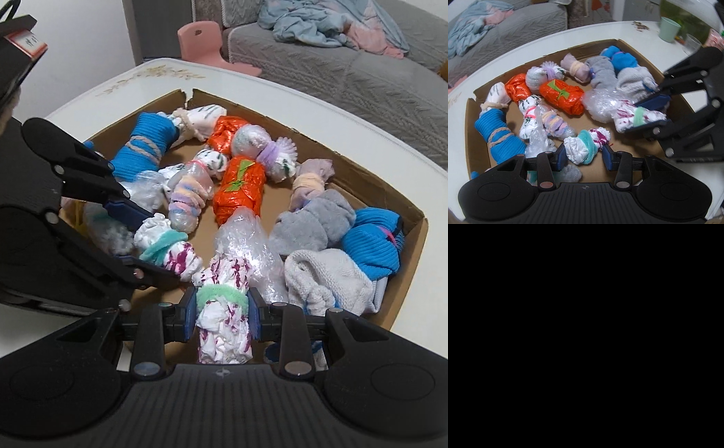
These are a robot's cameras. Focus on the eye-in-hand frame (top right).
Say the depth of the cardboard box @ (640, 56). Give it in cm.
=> approximately 18.8 cm
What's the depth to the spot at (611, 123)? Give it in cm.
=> approximately 17.1 cm
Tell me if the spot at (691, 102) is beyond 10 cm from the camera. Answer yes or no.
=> yes
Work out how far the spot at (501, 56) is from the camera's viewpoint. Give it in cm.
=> approximately 27.3 cm
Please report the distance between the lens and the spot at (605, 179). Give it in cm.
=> approximately 13.5 cm
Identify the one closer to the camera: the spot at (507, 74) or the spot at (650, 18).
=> the spot at (507, 74)
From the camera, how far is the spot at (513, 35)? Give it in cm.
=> approximately 66.3 cm
